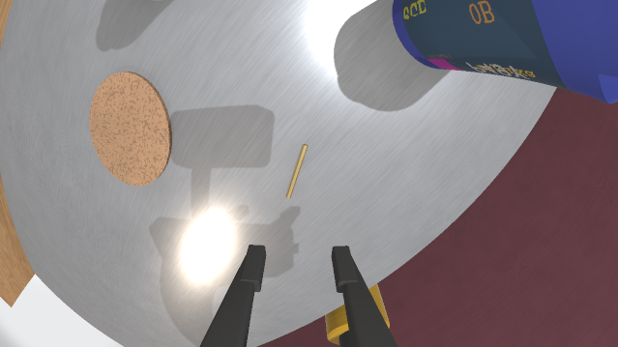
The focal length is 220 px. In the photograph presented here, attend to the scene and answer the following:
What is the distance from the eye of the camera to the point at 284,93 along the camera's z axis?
0.135m

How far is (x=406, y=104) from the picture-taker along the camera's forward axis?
0.140 metres

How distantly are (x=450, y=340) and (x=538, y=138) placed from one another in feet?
1.901

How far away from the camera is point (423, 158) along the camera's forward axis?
158 millimetres

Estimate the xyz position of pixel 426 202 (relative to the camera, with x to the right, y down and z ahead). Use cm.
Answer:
(10.3, 2.6, 17.6)

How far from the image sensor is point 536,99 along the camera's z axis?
134mm

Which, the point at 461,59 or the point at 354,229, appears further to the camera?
the point at 354,229

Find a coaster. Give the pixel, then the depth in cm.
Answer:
[131, 129], 13.2 cm

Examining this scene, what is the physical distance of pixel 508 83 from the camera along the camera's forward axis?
0.130m

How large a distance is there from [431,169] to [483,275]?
0.433 meters

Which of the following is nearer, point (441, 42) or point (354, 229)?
point (441, 42)

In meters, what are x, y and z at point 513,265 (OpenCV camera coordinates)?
(0.448, 0.202, 0.311)

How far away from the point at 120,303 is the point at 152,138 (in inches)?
15.01

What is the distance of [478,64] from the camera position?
74 mm

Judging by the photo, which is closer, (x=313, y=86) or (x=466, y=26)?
(x=466, y=26)

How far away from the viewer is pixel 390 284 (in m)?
0.576

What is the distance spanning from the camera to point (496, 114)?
142mm

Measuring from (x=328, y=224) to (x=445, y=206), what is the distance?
112 mm
